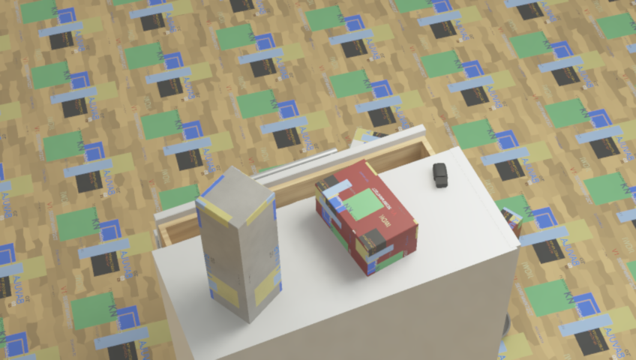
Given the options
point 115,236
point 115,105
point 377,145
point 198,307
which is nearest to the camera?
point 198,307

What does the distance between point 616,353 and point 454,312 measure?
1.623 feet

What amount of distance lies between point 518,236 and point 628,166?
388 millimetres

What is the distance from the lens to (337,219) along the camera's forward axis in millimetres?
1578

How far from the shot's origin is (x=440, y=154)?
170.2cm

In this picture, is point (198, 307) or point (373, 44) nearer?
point (198, 307)

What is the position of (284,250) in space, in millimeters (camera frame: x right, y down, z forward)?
(-45, 96, 1606)

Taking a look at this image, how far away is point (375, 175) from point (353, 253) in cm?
11.1

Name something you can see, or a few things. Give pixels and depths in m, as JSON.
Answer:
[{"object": "plug", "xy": [440, 175], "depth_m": 1.663}]

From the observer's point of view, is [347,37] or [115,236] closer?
[115,236]

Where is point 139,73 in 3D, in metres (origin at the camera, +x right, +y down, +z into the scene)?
(-0.368, -0.221, 2.451)

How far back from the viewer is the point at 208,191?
4.590 ft

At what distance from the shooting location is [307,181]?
172.1cm

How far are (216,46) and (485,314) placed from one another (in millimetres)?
1022

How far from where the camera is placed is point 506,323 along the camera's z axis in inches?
80.92

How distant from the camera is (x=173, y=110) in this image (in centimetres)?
238.6

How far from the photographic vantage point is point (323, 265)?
159.0 centimetres

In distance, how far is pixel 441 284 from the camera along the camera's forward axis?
159.3cm
